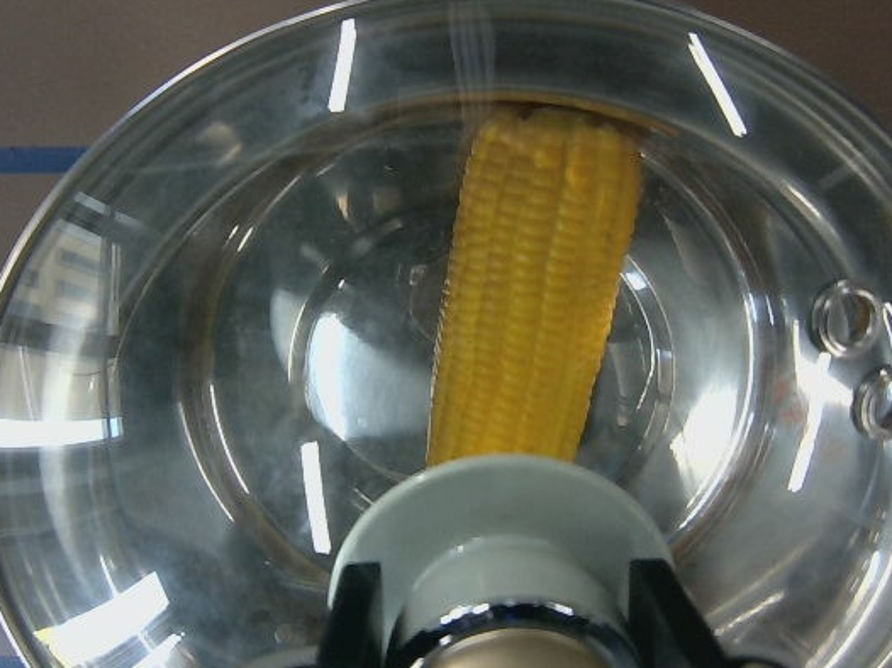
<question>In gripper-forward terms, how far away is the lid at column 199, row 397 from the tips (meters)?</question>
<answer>I'd say 0.087 meters.</answer>
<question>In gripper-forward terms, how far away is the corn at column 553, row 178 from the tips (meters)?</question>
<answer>I'd say 0.051 meters.</answer>
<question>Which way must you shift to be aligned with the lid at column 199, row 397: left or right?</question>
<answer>That's left.</answer>
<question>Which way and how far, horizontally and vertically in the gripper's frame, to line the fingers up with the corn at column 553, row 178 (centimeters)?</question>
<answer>Go 1.6 centimeters to the right and 8.9 centimeters up.</answer>
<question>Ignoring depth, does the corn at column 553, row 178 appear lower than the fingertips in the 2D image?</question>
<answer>No.</answer>
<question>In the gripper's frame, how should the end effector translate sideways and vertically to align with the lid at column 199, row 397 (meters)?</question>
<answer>The alignment correction needed for the lid at column 199, row 397 in the gripper's frame is 0.088 meters to the left and 0.025 meters up.</answer>
